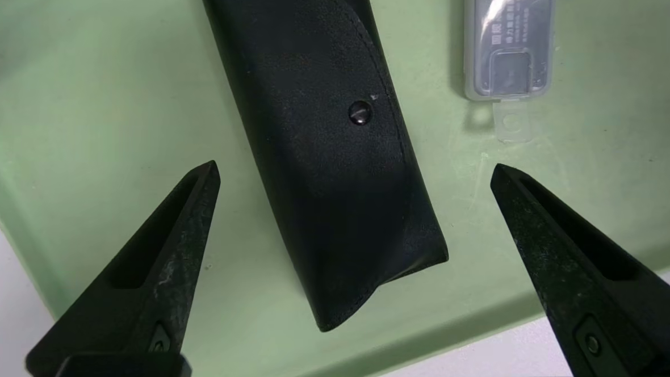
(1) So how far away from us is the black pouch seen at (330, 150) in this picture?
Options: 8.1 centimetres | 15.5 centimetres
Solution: 15.5 centimetres
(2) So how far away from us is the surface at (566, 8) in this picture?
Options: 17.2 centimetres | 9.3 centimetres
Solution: 17.2 centimetres
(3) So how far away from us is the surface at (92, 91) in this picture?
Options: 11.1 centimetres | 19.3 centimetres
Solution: 19.3 centimetres
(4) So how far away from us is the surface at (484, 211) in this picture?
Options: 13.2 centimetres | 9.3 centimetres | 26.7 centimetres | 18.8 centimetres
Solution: 18.8 centimetres
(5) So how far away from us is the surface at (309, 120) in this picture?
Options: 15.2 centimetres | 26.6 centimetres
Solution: 15.2 centimetres
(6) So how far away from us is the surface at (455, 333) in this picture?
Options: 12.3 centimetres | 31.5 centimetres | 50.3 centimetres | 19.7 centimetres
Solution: 19.7 centimetres
